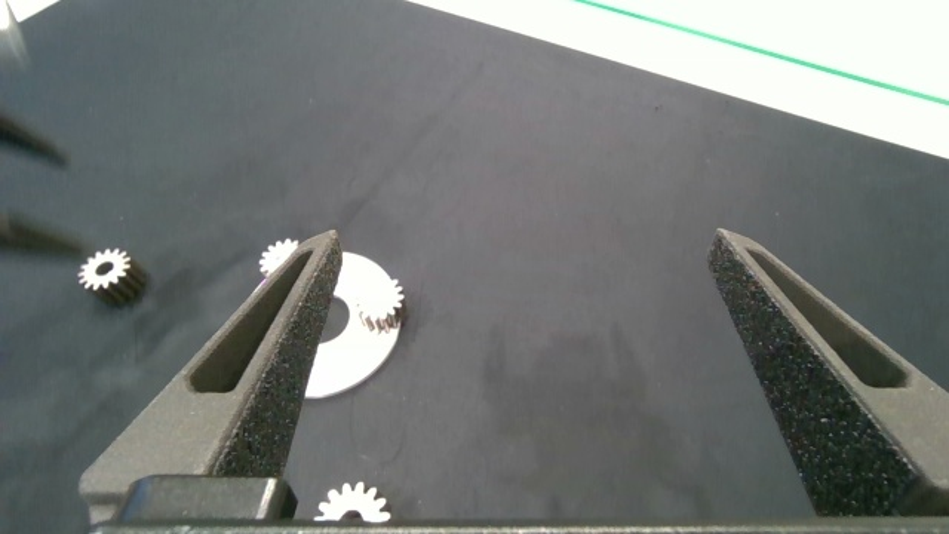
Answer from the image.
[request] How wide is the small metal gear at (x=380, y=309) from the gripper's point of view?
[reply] 4.0 centimeters
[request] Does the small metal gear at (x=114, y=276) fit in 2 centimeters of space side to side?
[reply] nope
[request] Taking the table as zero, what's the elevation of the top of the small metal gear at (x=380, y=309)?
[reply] 3.5 centimeters
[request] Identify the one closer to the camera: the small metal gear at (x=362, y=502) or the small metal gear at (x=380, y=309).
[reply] the small metal gear at (x=362, y=502)
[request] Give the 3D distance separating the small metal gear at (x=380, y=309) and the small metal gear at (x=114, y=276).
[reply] 24.1 centimeters
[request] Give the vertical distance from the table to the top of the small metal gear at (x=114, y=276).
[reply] 2.8 centimeters
